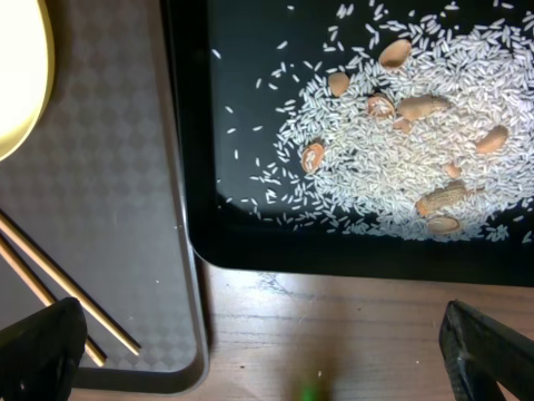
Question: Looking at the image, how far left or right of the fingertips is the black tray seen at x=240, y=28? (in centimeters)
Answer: 1.2 to the left

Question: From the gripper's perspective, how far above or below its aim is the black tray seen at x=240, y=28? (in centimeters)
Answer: 7.4 up

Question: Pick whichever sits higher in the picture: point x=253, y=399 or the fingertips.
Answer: The fingertips.

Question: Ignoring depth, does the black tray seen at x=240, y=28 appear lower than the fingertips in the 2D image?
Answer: No.

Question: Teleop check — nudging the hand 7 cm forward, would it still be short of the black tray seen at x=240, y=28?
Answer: Yes.

